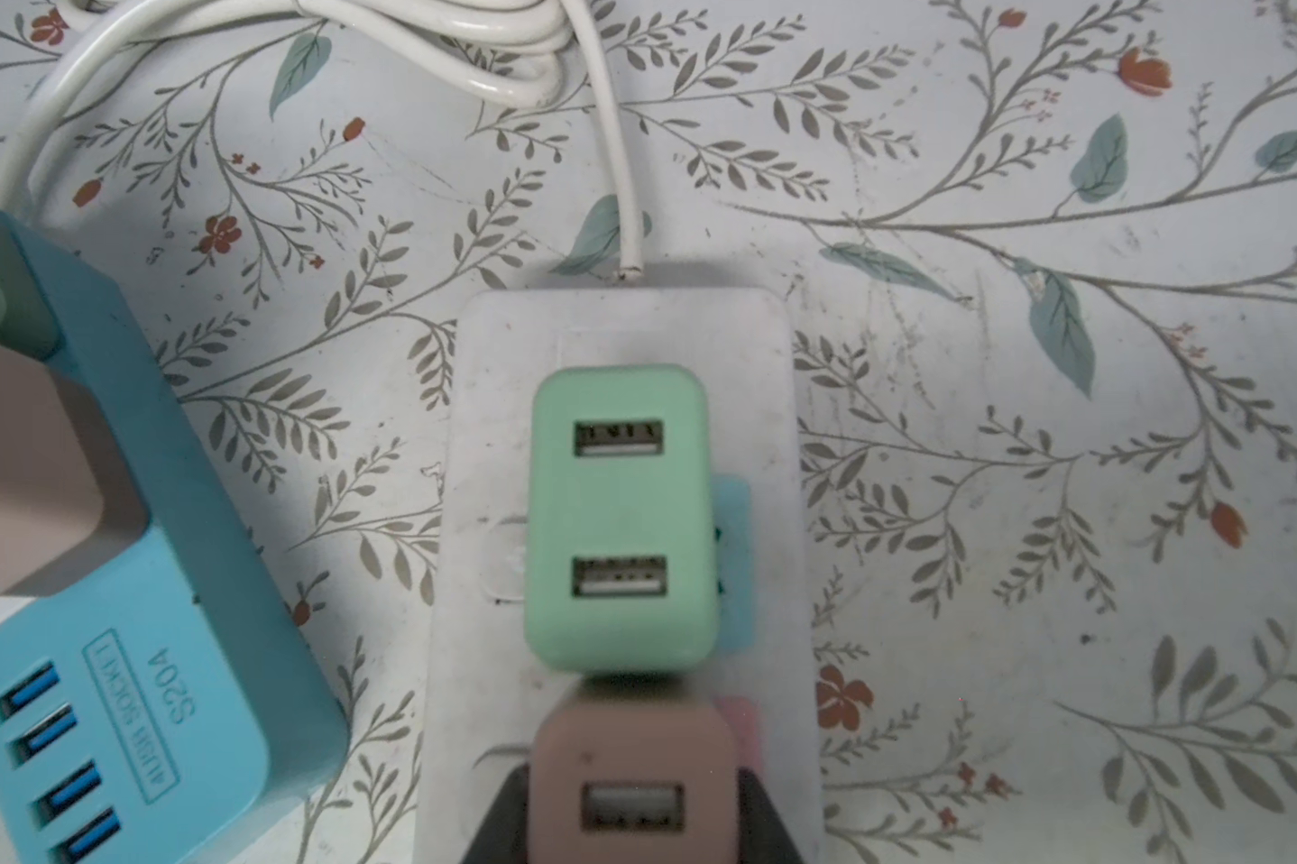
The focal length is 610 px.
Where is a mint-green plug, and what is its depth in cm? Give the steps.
Position in the image: (620, 520)
Edge pixels: (614, 366), (625, 672)
Span in pixels = √((625 - 614)² + (672 - 366)²) = 306 px
True span ≈ 3.9 cm
Distance = focal length × true span / span in pixels = 610 × 3.9 / 306 = 7.8 cm
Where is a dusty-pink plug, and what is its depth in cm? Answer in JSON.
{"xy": [632, 829], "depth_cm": 7.2}
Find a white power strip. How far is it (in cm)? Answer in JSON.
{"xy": [768, 378], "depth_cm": 13.5}
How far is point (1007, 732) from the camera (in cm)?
14.3
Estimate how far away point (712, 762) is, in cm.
7.4
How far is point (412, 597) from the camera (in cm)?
15.5
